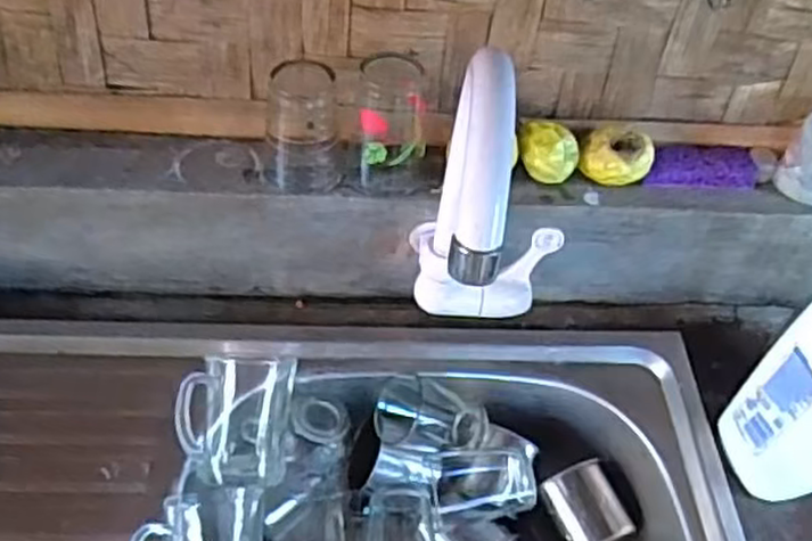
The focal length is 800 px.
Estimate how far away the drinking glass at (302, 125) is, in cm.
63.3
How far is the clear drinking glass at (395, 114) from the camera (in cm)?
62.7
